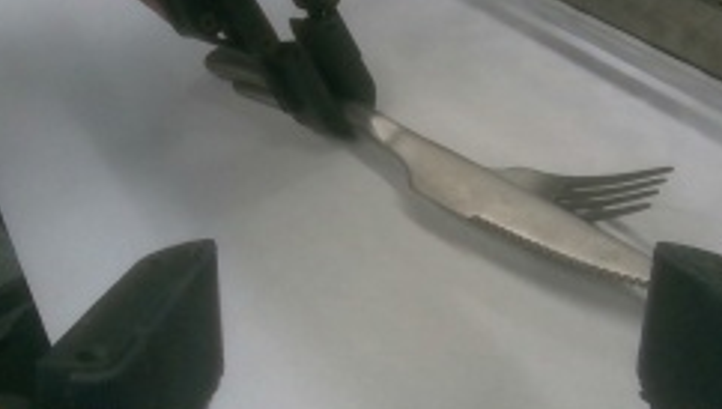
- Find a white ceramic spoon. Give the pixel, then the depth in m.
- I can't find the white ceramic spoon in this picture.
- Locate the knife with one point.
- <487, 198>
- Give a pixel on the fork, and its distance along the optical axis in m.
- <589, 192>, 0.213 m
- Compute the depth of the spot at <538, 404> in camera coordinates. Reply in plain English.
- It's 0.173 m away.
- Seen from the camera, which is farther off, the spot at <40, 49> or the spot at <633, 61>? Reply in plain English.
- The spot at <40, 49> is more distant.
